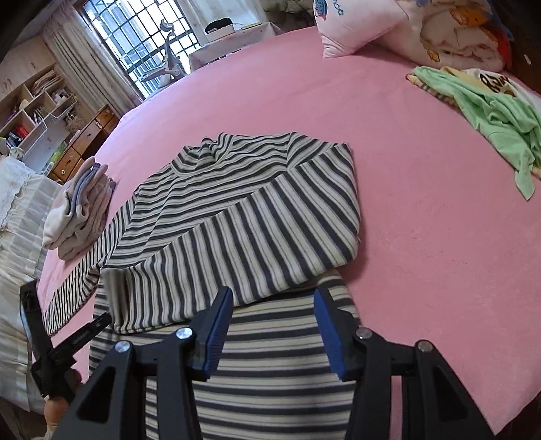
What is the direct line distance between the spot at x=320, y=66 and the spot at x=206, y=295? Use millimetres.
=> 671 millimetres
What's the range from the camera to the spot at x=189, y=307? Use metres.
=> 0.224 metres
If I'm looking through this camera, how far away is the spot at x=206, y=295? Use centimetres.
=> 22.8 centimetres
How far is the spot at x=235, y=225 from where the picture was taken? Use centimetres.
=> 27.2 centimetres
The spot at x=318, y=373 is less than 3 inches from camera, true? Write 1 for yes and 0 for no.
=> 0
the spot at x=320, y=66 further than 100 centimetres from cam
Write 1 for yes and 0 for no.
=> 0
